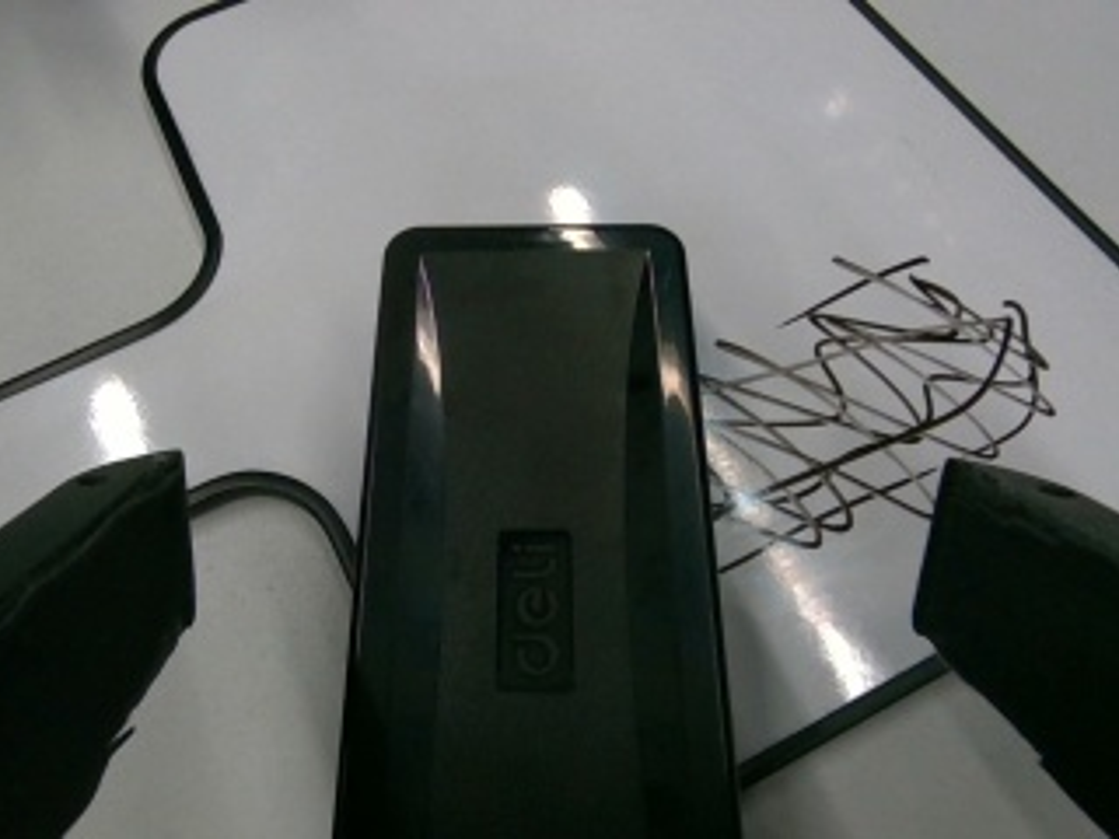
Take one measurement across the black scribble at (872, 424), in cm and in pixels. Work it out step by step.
Physical size ≈ 4.3 cm
Edge pixels: (838, 296), (895, 505)
Size in pixels = √((895 - 838)² + (505 - 296)²) = 217 px
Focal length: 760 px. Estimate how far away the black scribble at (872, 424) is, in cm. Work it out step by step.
Depth = focal length · physical size / size in pixels = 760 · 4.3 / 217 = 15.1 cm
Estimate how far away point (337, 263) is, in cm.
16.0
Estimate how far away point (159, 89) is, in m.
0.183
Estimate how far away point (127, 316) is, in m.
0.160
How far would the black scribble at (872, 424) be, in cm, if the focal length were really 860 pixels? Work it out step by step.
Depth = focal length · physical size / size in pixels = 860 · 4.3 / 217 = 17.0 cm
